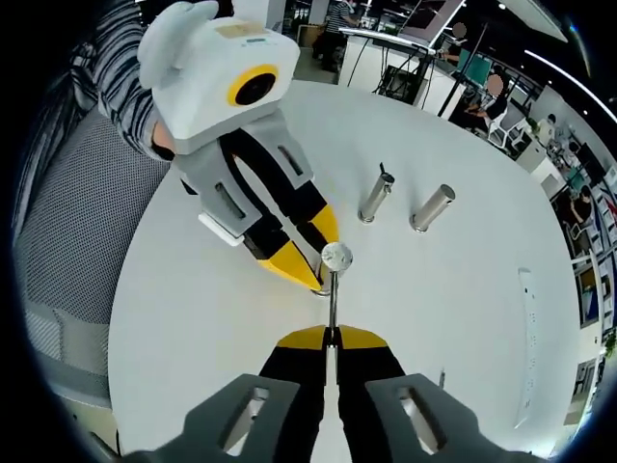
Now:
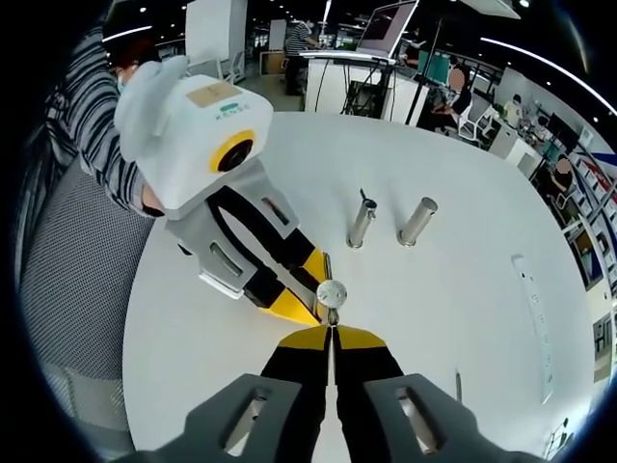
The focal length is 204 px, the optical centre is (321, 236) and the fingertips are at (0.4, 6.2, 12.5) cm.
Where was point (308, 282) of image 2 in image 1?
[315, 240]
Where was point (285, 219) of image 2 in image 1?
[299, 170]
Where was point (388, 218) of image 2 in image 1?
[402, 200]
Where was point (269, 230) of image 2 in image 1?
[281, 178]
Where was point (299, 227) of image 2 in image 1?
[313, 180]
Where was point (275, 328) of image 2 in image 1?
[273, 286]
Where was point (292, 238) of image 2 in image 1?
[304, 190]
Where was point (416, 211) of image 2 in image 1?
[433, 196]
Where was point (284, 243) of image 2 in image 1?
[295, 194]
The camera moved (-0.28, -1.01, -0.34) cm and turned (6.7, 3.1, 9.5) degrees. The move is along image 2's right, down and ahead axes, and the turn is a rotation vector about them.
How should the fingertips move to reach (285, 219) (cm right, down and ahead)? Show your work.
Same point in image 1: (299, 170)
Lens distortion: too large to triangulate
Depth by eye ≈ 15.1 cm
Right of the camera = (x - centre x) * depth / focal length = (285 - 321) * 15.1 / 204 = -2.7 cm
Down from the camera = (y - centre y) * depth / focal length = (219 - 236) * 15.1 / 204 = -1.3 cm
Offset = (right, down, depth) - fingertips = (-2.7, -1.3, 15.1) - (0.4, 6.2, 12.5) = (-3.1, -7.5, 2.6) cm
Between the fingers? no
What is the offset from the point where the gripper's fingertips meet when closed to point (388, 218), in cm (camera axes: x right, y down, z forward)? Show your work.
Same point in image 1: (402, 200)
Lens distortion: small
Corrected for the turn = (402, 200) rotated by (-6.7, -3.1, -9.5) degrees = (383, 213)
Disparity in x = 383 - 388 = -5 px, too small to triangulate
Depth by eye ≈ 25.6 cm
Right of the camera ≈ 8.7 cm
Down from the camera ≈ -2.4 cm
Offset = (right, down, depth) - fingertips = (8.7, -2.4, 25.6) - (0.4, 6.2, 12.5) = (8.3, -8.6, 13.1) cm
Between the fingers? no
